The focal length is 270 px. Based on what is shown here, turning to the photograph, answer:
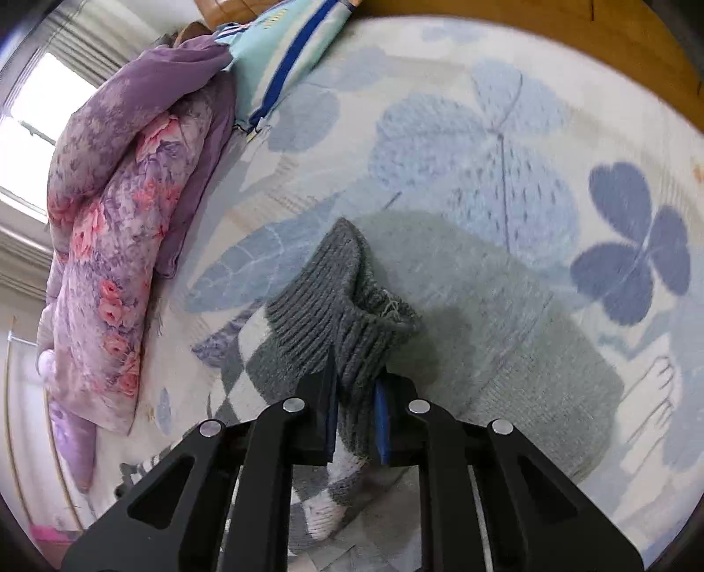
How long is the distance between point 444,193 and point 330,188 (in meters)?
0.100

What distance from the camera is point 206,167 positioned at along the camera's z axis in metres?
0.370

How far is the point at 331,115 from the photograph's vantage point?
25.8cm

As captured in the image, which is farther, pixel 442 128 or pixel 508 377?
pixel 442 128

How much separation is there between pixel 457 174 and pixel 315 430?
18.2 cm

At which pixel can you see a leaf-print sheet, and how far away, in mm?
(506, 145), 160 mm

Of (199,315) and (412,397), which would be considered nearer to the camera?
(412,397)

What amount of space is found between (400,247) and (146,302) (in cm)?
39.8

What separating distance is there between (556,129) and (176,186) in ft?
1.515

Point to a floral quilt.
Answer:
(110, 247)

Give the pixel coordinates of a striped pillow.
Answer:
[282,49]

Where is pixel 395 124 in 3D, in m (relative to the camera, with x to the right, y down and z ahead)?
(0.039, -0.147, 0.213)

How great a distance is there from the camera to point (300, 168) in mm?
254

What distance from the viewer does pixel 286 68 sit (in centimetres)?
33.4

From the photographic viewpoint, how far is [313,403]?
3.30 inches

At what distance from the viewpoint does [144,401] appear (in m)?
0.311

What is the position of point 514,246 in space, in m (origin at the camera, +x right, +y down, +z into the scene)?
(0.100, -0.025, 0.144)

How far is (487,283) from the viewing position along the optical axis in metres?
0.147

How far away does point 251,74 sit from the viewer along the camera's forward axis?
0.350m

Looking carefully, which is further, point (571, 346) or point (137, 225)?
point (137, 225)
